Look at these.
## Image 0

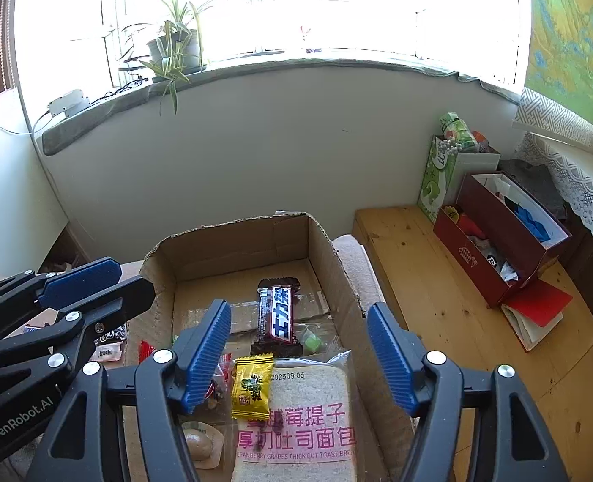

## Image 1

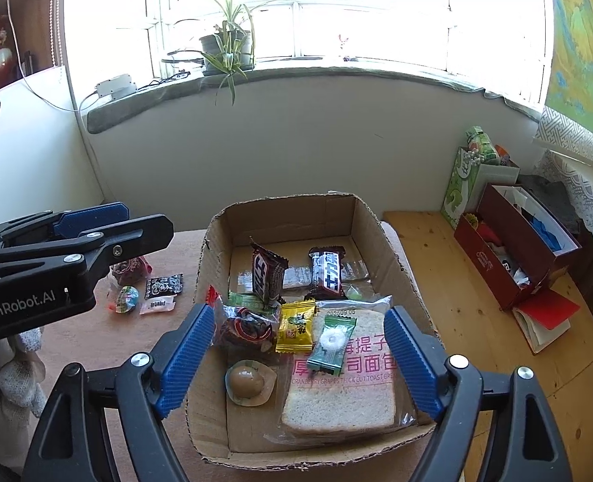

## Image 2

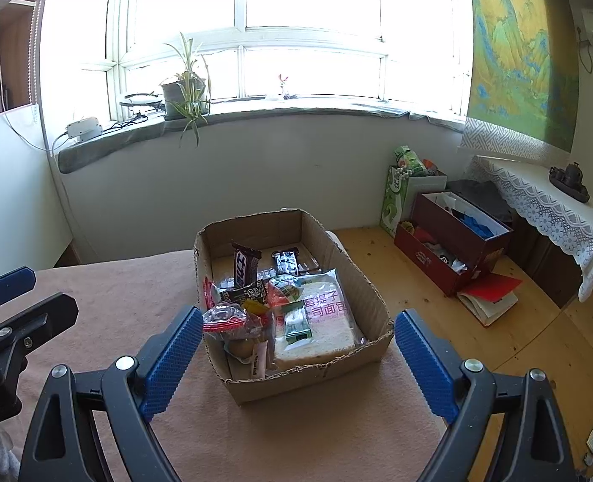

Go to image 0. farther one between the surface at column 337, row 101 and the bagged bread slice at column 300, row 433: the surface at column 337, row 101
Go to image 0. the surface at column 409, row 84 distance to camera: 52 cm
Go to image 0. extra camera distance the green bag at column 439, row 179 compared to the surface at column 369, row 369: 48 cm
